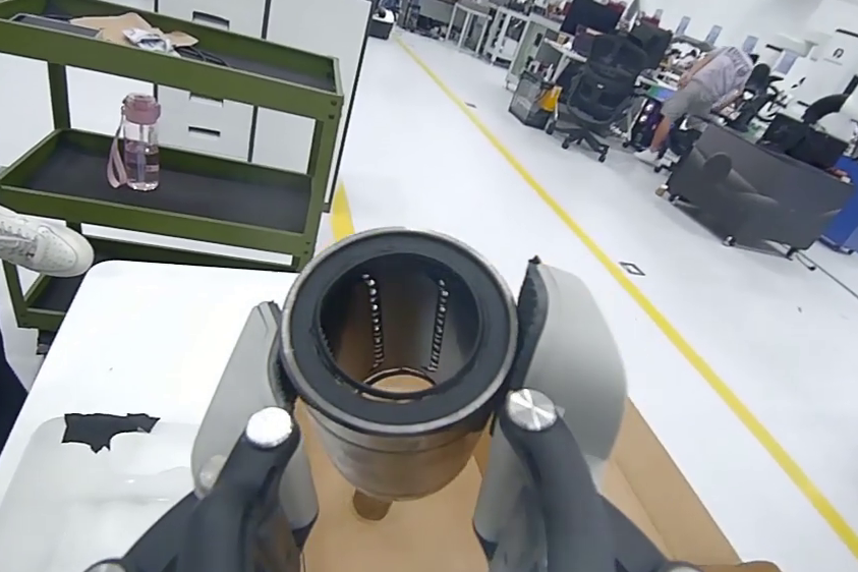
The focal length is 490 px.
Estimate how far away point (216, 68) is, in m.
0.83
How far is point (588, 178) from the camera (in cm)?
326.2
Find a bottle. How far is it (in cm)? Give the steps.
Position in the image: (137, 131)
Edges: (139, 94), (139, 190)
Size in pixels = 190 − 94 = 96 px
Real size ≈ 21.4 cm
Depth = focal length × real size / size in pixels = 490 × 21.4 / 96 = 109.2 cm
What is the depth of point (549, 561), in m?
0.07
